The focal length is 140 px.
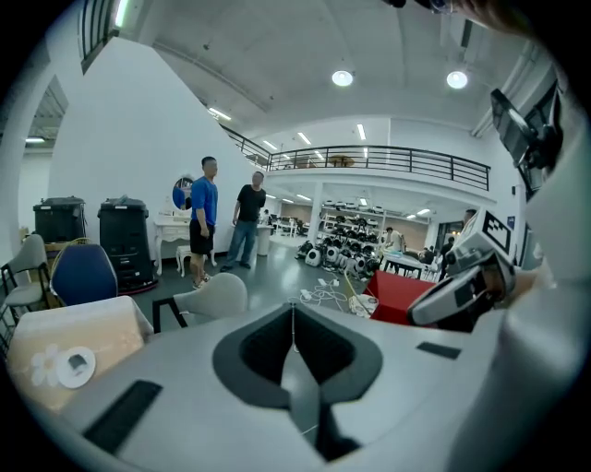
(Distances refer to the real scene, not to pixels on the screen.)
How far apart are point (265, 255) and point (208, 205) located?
2166 mm

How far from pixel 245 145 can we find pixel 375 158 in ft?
14.477

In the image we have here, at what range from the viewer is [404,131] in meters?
3.030

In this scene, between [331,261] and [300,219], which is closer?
[331,261]

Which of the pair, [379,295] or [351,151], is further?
[351,151]

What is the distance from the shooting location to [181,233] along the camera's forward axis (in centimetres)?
174.2

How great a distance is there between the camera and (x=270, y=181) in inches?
213.36

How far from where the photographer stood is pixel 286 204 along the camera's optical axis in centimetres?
753.1

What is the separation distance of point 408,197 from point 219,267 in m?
5.404

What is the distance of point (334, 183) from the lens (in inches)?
164.75

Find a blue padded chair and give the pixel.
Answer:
(84,277)

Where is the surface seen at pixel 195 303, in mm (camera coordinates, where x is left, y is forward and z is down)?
(508, 594, 357)

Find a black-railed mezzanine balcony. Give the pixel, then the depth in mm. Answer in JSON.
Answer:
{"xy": [388, 161], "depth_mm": 3372}

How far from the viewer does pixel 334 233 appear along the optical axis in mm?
4300

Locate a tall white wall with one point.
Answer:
(121, 138)

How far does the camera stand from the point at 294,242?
567.6cm

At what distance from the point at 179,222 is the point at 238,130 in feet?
21.093

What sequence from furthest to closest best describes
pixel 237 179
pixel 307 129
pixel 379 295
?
pixel 307 129, pixel 237 179, pixel 379 295

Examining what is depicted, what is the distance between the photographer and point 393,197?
398.3 cm

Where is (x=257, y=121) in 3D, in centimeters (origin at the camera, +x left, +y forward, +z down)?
(158.7, 505.4, -510.9)
